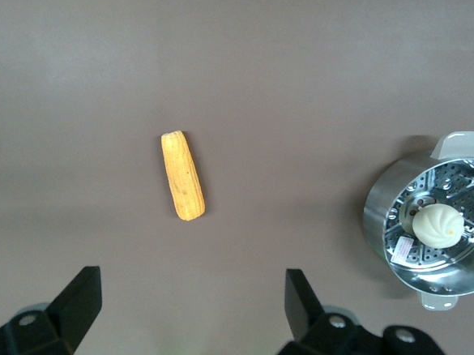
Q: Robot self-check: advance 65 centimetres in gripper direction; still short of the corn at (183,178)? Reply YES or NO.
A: NO
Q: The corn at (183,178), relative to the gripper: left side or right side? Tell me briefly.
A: The lateral correction needed for the corn at (183,178) is to the left.
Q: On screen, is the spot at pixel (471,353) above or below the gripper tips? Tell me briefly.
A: In the image, the spot at pixel (471,353) is below the gripper tips.
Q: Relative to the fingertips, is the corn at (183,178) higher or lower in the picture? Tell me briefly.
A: In the picture, the corn at (183,178) appears higher than the fingertips.
